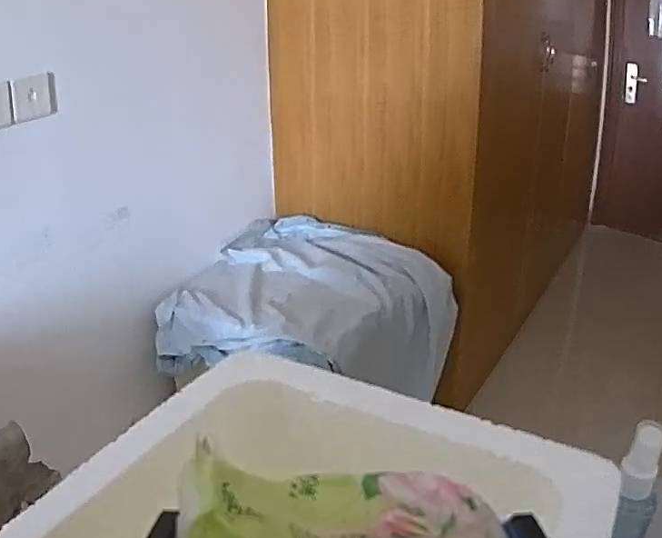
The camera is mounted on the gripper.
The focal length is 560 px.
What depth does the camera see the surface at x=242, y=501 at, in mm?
101 mm
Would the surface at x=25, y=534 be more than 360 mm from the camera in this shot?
no
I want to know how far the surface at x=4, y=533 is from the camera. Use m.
0.150 m
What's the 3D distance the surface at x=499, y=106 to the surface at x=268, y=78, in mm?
620 mm
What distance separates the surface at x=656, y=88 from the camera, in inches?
116.2 in
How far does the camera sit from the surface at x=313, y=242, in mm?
1470 mm
